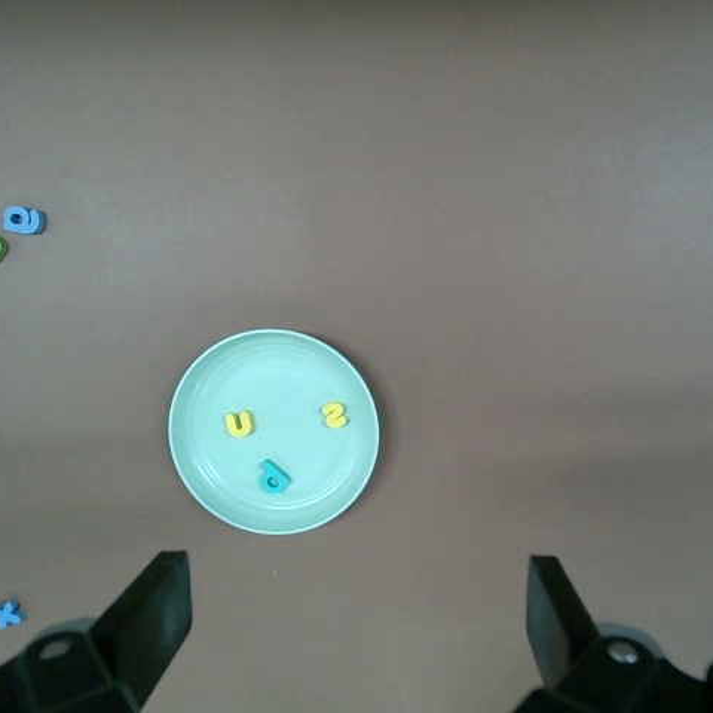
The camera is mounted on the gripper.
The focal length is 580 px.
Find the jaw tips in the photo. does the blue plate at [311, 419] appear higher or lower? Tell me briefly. In the photo, the blue plate at [311, 419] appears higher than the jaw tips.
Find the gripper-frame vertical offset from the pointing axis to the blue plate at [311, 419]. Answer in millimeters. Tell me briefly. The gripper should go 45mm down.
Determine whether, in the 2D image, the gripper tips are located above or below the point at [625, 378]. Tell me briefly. The gripper tips appear below the point at [625, 378] in the 2D image.
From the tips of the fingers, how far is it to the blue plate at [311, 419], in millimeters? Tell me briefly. The blue plate lies roughly 402mm from the fingertips.
